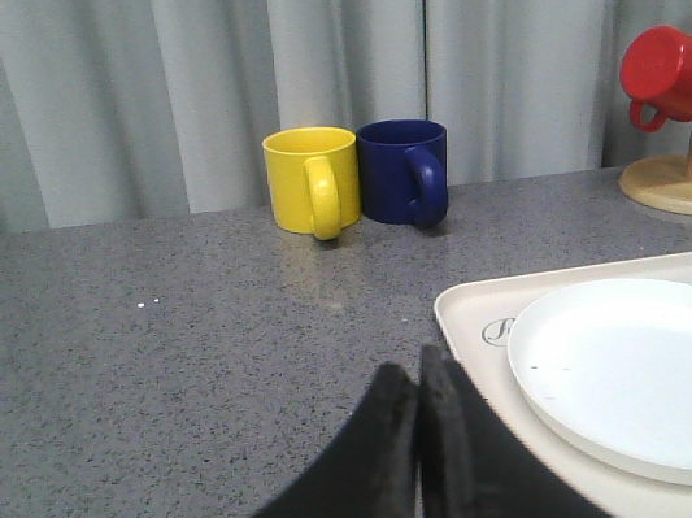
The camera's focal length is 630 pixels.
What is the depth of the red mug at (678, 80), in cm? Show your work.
True span ≈ 8.8 cm
Endpoints: (665, 25), (688, 120)
Span in pixels = √((688 - 665)² + (120 - 25)²) = 98 px
Distance from the camera = focal length · true span / span in pixels = 630 · 8.8 / 98 = 56.6 cm
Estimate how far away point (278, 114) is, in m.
0.659
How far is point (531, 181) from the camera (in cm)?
71.5
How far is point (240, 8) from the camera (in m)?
0.622
